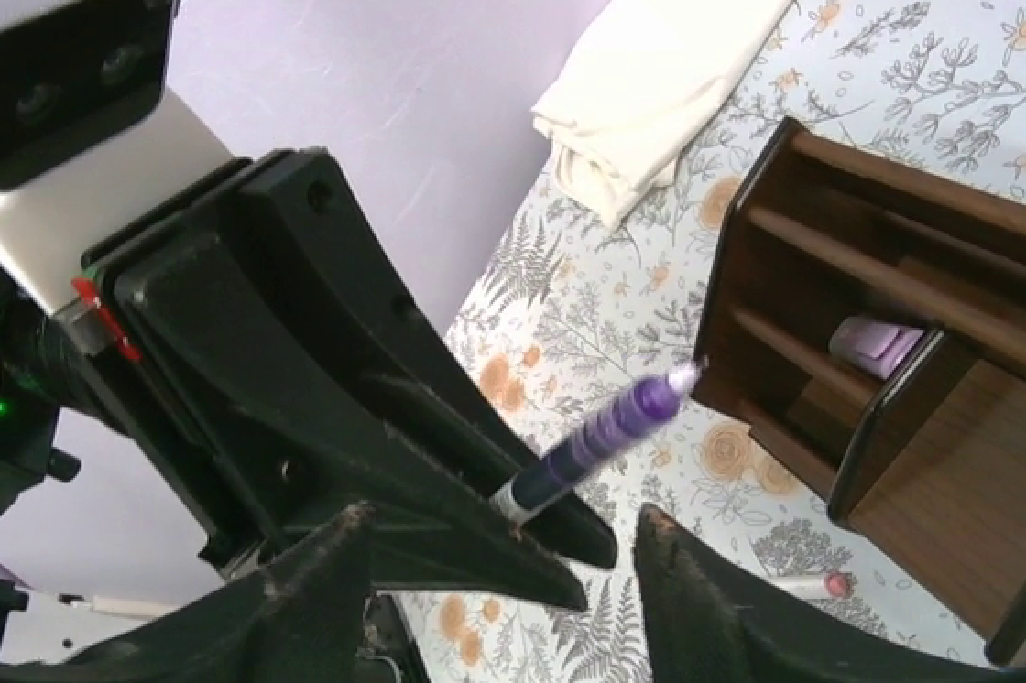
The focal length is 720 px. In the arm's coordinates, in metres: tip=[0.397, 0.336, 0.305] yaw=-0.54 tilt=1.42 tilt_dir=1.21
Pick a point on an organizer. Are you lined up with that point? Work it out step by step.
Organizer: pixel (959, 462)
Spot straight below the gripper: (1006, 656)
Error right in the picture ≈ 0.030 m (measured parallel to the ground, though from here the point appears left of the landing spot)
Error up in the picture ≈ 0.057 m
Picture right, in the arm's axes = (cos(yaw), sin(yaw)) = (cos(-0.54), sin(-0.54)) = (0.858, -0.514)
Picture up, in the arm's axes = (-sin(yaw), cos(yaw)) = (0.514, 0.858)
Move = error right × picture right + error up × picture up = 0.030 × (0.858, -0.514) + 0.057 × (0.514, 0.858) = (0.055, 0.033) m
New position = tip + move = (0.397, 0.336) + (0.055, 0.033) = (0.452, 0.369) m
Length of the move = √(0.055² + 0.033²) = 0.064 m
Lined up (within 0.02 m)? 0.064 ≥ 0.02, so no
